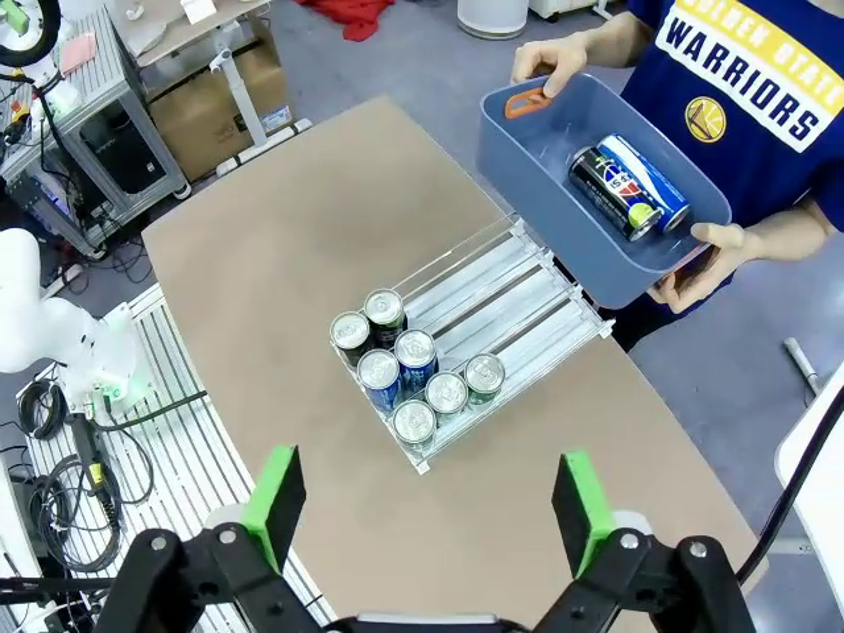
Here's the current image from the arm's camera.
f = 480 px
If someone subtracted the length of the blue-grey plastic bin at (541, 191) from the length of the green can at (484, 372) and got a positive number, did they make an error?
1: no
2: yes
2
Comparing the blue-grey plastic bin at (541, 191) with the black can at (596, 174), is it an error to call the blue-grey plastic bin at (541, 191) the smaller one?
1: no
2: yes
2
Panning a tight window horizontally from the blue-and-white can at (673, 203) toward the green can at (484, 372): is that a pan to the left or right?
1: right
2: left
2
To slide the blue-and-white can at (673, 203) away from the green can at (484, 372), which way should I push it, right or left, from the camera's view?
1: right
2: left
1
